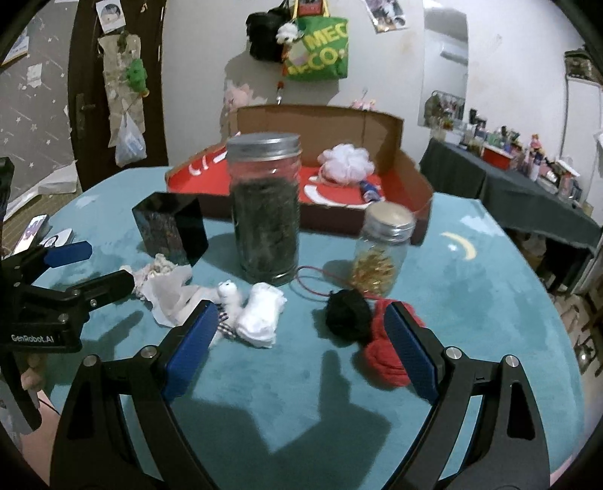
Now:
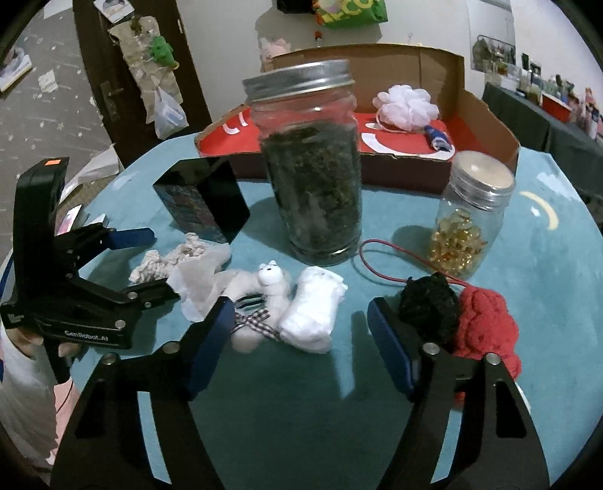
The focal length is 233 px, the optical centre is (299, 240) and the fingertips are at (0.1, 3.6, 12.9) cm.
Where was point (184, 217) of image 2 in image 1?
[155, 241]
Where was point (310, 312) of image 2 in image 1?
[260, 313]
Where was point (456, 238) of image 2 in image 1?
[371, 265]
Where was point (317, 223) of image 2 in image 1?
[265, 251]
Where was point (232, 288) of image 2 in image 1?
[195, 299]
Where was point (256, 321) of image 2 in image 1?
[218, 321]
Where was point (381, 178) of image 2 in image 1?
[316, 222]
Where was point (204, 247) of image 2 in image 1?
[170, 266]
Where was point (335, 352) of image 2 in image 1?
[279, 346]
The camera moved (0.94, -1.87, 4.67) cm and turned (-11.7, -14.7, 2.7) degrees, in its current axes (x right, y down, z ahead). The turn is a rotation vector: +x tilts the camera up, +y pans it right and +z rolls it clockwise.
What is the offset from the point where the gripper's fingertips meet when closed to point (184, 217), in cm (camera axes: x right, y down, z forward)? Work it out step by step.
In image 1: (155, 241)
Lens distortion: too large to triangulate
Depth ~ 18.9 cm
Right of the camera ~ -10.2 cm
Down from the camera ~ -2.1 cm
From the fingertips = (right, down, depth) - fingertips = (-10.2, -2.1, 18.9) - (0.1, 3.6, 12.9) = (-10.3, -5.7, 6.0) cm
Would closing now pinch that exact spot? no
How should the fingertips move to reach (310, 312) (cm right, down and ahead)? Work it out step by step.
In image 1: (260, 313)
Lens distortion: small
Without the rotation = (260, 313) rotated by (11.7, 14.7, -2.7) degrees = (323, 263)
Parallax in y = 263 - 312 = -49 px
Pixels from centre = 263 - 240 = 23 px
Depth = (focal length * move down - pixels from centre * move ahead) / parallax = (233 * (-1.87) - 23 * 4.67) / (-49) = (-435.71 - 107.41) / (-49) = -543.12 / (-49) = 11.1 cm
Right of the camera = (x - centre x) * depth / focal length = (310 - 299) * 11.1 / 233 = 0.5 cm
Down from the camera = (y - centre y) * depth / focal length = (312 - 240) * 11.1 / 233 = 3.4 cm
From the fingertips = (right, down, depth) - fingertips = (0.5, 3.4, 11.1) - (0.1, 3.6, 12.9) = (0.4, -0.2, -1.8) cm
Would closing now pinch that exact spot? yes
